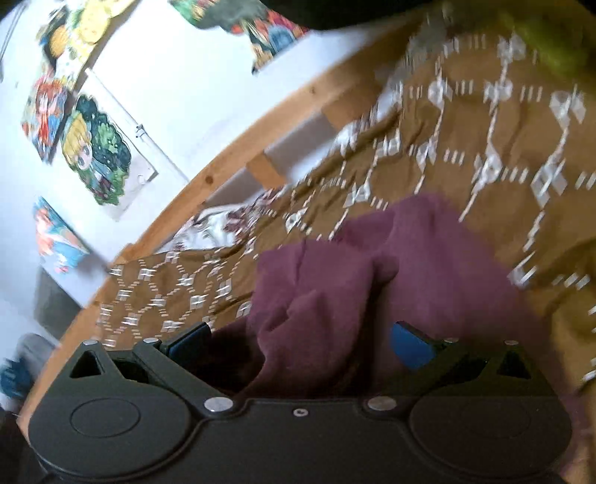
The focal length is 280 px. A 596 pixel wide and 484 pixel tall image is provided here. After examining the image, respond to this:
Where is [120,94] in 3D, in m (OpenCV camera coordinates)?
(-0.454, -0.405, 0.494)

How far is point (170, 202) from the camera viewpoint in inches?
23.76

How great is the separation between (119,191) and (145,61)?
0.374 m

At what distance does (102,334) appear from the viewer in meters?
0.466

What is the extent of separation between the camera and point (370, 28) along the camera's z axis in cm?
38.8

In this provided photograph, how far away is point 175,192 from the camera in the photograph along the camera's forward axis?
2.133ft

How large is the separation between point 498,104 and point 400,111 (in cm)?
13.2

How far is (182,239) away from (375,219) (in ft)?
1.534

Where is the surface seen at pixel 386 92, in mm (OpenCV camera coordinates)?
(123, -245, 351)

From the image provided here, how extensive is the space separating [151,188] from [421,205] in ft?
2.217

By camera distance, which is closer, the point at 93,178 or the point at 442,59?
the point at 442,59

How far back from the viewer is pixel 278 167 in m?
0.541

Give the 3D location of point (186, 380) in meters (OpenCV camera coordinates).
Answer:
(-0.032, 0.033, 0.066)

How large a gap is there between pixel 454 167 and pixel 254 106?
0.449m

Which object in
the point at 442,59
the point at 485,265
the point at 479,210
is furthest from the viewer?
the point at 442,59

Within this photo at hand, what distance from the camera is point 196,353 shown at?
0.112 metres

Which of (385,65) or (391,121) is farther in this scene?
(385,65)

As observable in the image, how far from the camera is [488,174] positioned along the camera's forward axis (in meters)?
0.177

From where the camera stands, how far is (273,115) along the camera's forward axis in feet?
1.528

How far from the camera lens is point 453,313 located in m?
0.145

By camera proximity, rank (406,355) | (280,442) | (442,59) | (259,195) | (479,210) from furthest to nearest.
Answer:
(259,195) → (442,59) → (479,210) → (406,355) → (280,442)

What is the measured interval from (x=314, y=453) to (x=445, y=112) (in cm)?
28.7

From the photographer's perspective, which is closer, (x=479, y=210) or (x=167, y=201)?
(x=479, y=210)
